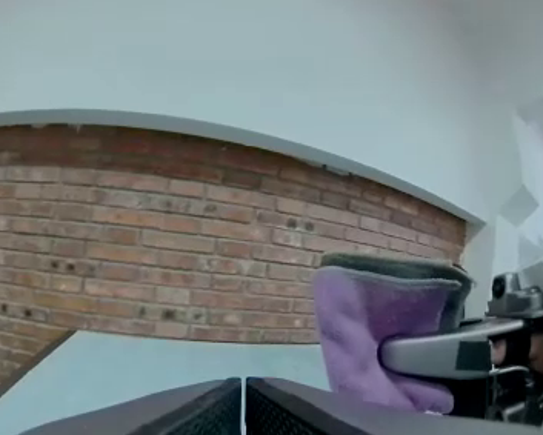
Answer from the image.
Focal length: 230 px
pixel (151,123) camera distance: 0.63m.
pixel (251,191) camera distance: 0.80m.
pixel (206,262) camera distance: 0.72m.
pixel (234,217) camera distance: 0.77m.
